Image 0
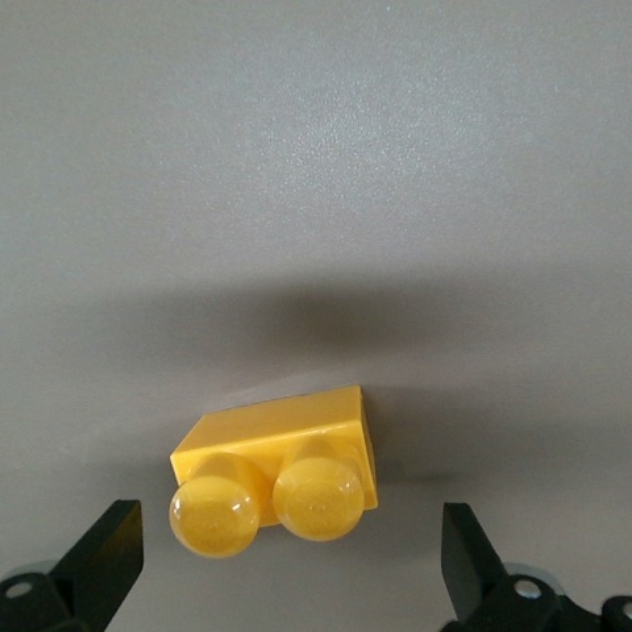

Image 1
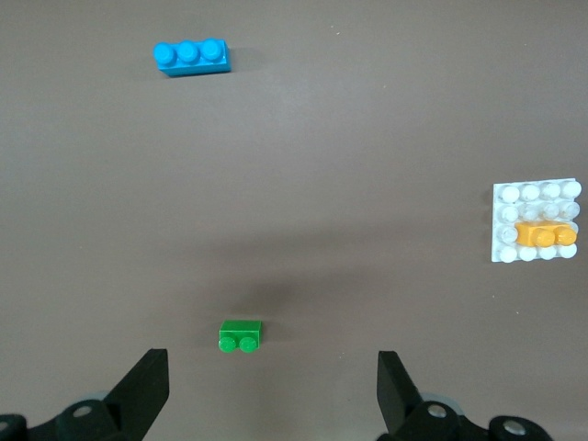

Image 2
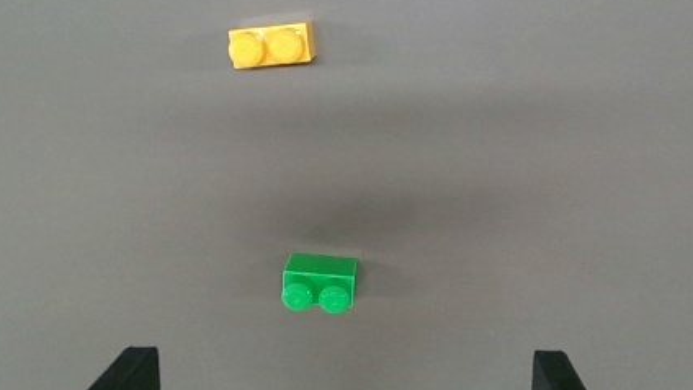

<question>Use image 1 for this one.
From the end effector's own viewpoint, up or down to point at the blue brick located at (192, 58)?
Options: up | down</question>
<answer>up</answer>
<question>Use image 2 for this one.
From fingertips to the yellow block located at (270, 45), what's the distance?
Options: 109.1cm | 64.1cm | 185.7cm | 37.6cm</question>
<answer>37.6cm</answer>
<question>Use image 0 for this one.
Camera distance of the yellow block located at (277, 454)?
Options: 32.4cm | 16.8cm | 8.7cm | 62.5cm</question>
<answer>16.8cm</answer>
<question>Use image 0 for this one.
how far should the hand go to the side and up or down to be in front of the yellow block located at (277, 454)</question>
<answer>left: 0.6cm and up: 1.8cm</answer>
